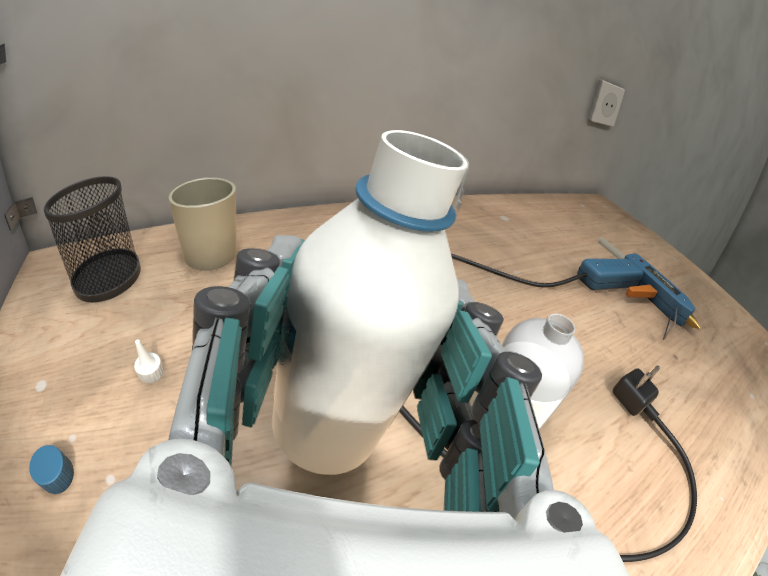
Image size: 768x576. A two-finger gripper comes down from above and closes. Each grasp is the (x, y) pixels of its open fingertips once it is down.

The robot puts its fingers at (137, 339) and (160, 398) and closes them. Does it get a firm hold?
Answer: Yes

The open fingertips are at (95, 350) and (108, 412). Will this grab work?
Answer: No

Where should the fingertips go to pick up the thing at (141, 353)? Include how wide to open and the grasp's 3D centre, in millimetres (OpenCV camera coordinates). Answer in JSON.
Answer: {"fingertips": [[130, 356], [164, 379]], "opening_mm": 42, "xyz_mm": [-181, 60, 245]}

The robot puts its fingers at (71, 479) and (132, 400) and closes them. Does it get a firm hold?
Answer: No

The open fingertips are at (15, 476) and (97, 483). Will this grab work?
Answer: Yes

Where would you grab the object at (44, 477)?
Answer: [[36, 500], [74, 445]]

